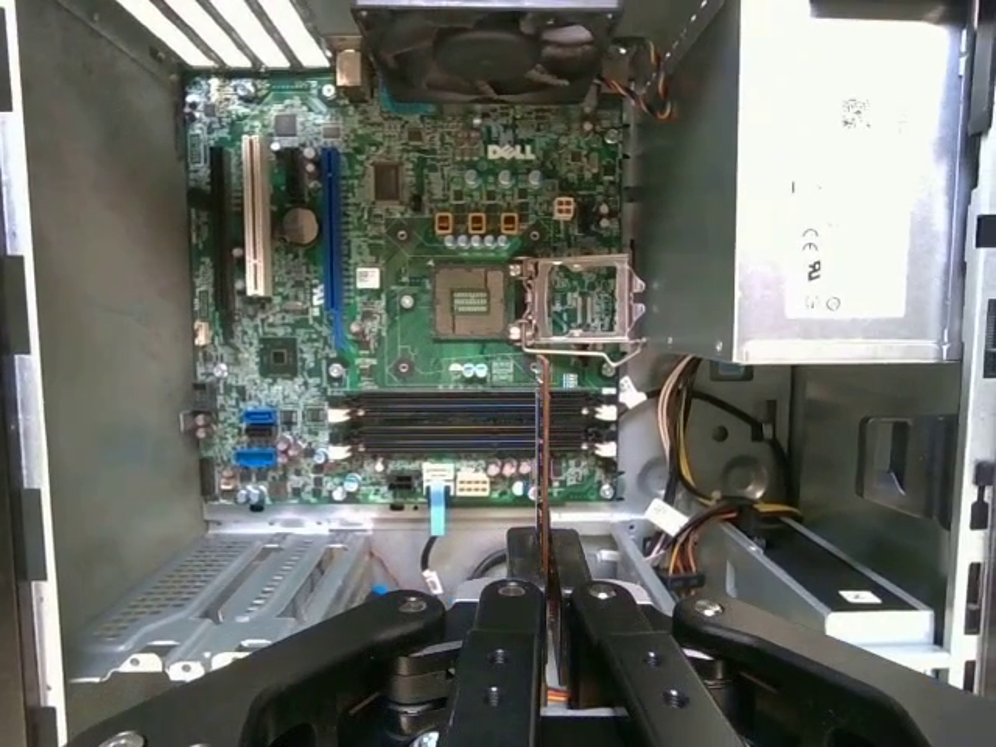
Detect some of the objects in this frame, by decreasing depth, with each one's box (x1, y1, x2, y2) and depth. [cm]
- green computer motherboard: [185, 76, 622, 510]; 35.3 cm
- multicolored wire bundle: [649, 356, 800, 576]; 34.1 cm
- multicolored wire bundle: [599, 40, 672, 121]; 29.3 cm
- gray metal computer case: [0, 0, 996, 736]; 26.9 cm
- black cooling fan: [353, 0, 622, 104]; 24.0 cm

